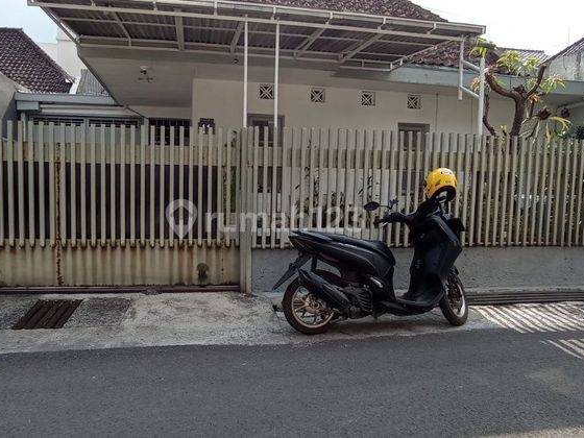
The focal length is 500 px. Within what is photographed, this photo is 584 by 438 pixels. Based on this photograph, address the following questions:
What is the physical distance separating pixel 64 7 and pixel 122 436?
5.49 metres

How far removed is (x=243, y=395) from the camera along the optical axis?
345 centimetres

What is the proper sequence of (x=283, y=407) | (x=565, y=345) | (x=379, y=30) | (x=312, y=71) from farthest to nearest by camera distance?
(x=312, y=71) → (x=379, y=30) → (x=565, y=345) → (x=283, y=407)

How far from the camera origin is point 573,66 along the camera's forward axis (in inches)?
483

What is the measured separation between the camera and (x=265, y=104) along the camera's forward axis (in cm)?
985

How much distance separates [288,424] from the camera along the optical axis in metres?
3.07

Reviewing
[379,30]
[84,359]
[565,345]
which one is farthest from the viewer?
[379,30]

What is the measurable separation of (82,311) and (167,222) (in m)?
1.48

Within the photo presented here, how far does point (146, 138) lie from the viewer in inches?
236

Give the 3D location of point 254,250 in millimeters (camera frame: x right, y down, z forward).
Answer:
(-469, 400, 6285)

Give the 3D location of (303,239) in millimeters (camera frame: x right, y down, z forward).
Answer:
(112, 196, 4834)

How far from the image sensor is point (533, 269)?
7.07 m

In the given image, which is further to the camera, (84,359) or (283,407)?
(84,359)

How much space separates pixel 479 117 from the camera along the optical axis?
24.8 ft

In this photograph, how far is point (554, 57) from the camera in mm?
13367

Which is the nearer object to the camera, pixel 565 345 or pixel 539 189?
pixel 565 345

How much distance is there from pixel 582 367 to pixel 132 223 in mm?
4822

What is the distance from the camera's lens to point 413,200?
664cm

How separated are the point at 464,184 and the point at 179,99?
774 centimetres

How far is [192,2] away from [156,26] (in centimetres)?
149

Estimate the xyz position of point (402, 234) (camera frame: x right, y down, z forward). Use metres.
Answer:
(1.45, 0.20, 6.73)

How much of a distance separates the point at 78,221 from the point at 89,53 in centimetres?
367

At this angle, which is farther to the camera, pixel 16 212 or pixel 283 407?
pixel 16 212
